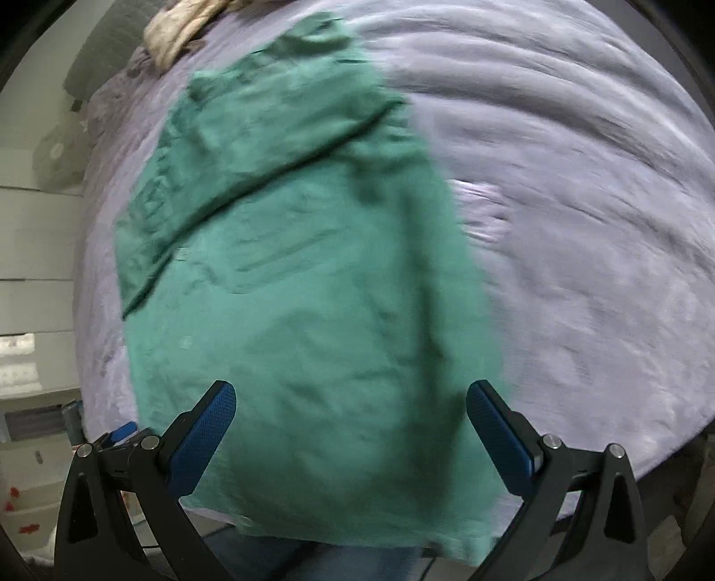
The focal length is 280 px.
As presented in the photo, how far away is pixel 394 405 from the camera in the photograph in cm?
14.3

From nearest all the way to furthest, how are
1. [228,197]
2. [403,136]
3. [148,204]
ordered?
[403,136]
[228,197]
[148,204]

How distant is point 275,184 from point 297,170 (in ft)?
0.079

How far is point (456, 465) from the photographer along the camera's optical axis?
0.421 ft

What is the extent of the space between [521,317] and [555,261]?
3.8 centimetres

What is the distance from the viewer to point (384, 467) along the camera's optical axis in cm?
14.3

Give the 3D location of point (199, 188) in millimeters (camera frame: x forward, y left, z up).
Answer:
(269, 176, 133)

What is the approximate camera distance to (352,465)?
15.1 centimetres

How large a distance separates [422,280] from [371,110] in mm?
132

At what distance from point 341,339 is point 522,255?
0.390 feet

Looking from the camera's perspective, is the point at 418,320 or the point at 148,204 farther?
the point at 148,204

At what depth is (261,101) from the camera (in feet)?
0.758

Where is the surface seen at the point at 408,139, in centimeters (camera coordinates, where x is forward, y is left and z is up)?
(15.8, -4.0, 10.8)

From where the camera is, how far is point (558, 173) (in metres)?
0.119

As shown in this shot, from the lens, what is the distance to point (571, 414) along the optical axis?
0.343 feet

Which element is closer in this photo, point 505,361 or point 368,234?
point 505,361

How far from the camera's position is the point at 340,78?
180 mm
